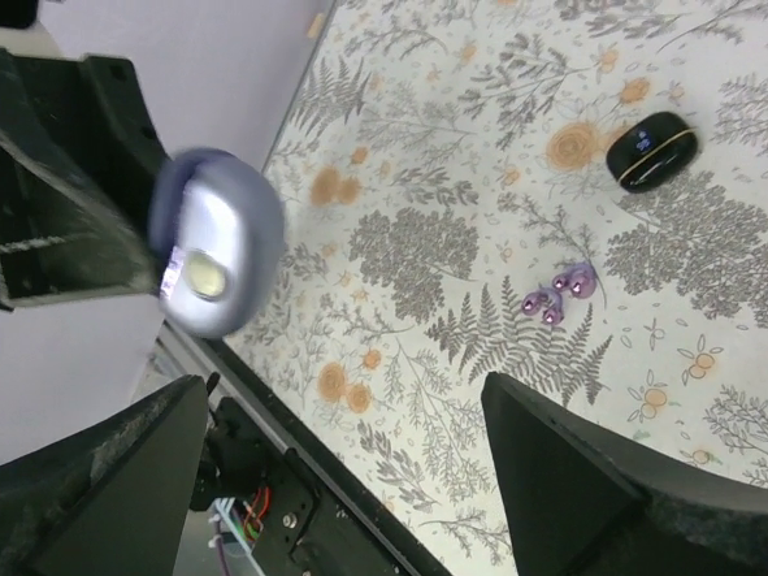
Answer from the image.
If the robot's rightward approach in the camera view was meant to end in line with the pale purple earbud at (x=577, y=280), which error did it make, stopped short or overshot?
Answer:
stopped short
Is a left pan the correct fix for the pale purple earbud at (x=577, y=280) being off-centre?
Answer:
no
